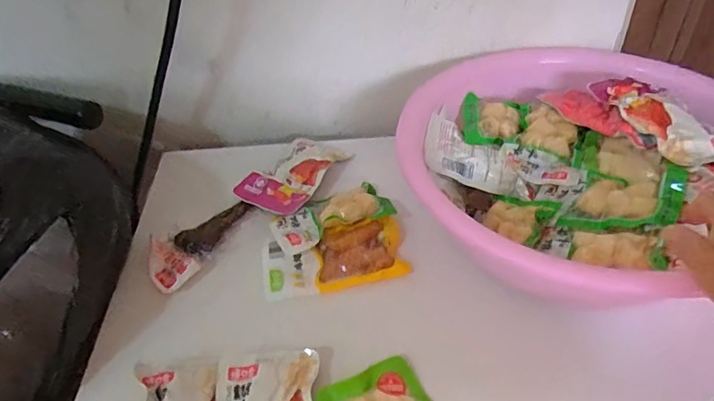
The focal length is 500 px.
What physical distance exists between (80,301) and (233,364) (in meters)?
0.132

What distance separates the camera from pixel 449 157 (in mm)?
500

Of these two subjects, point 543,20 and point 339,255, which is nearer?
point 339,255

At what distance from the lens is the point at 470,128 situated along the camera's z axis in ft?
1.768

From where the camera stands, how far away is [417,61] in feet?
1.961

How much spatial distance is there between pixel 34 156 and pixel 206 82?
237mm

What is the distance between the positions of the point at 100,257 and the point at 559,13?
0.536 m

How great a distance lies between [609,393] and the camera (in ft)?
1.211

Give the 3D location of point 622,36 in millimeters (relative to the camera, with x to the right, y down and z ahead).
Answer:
(306, -190, 581)

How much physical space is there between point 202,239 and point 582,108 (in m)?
0.418

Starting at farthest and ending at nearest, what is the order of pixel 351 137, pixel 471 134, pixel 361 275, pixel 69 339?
1. pixel 351 137
2. pixel 471 134
3. pixel 361 275
4. pixel 69 339

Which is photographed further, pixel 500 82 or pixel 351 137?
pixel 351 137

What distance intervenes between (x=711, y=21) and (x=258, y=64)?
65.3cm

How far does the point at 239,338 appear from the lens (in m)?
0.430

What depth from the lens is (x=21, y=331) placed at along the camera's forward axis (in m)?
0.451

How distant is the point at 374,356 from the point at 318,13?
14.87 inches

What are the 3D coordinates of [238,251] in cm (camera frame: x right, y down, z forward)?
(-11.8, 5.1, 50.2)

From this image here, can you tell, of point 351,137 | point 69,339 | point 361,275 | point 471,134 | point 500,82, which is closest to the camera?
point 69,339

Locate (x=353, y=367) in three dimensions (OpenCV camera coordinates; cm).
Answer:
(-0.3, 13.7, 41.4)

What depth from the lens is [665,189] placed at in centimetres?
43.1

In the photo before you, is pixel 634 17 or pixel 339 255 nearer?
pixel 339 255

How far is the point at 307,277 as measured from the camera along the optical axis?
0.480m

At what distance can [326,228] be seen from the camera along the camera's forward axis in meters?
0.516
